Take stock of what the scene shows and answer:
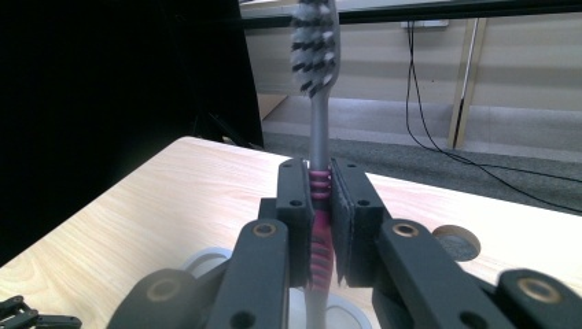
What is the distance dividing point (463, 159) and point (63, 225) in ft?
5.108

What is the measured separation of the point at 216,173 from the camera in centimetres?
52.4

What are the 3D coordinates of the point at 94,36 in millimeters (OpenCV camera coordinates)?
(-643, -418, 967)

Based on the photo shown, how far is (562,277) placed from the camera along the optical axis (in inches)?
11.17

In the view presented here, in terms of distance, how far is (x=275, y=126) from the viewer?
207.0 centimetres

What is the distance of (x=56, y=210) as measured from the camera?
96.9 cm

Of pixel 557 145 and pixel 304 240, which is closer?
pixel 304 240

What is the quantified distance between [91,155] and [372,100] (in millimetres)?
1330

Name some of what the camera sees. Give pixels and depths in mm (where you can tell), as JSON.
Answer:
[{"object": "toothbrush", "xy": [313, 124]}, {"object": "container", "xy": [207, 262]}, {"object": "round cut-out", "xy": [457, 243], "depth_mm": 352}]

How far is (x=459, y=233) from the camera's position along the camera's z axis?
35.0 centimetres

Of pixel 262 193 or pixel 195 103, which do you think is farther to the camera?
pixel 195 103

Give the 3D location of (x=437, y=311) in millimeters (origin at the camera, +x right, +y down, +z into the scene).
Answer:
(24, 24, 48)

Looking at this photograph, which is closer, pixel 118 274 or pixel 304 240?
pixel 304 240

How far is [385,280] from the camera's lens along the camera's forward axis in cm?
7.5

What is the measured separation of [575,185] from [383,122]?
858 millimetres

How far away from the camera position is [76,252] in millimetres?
430

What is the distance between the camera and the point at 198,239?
40.8 centimetres

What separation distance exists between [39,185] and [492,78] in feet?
5.565
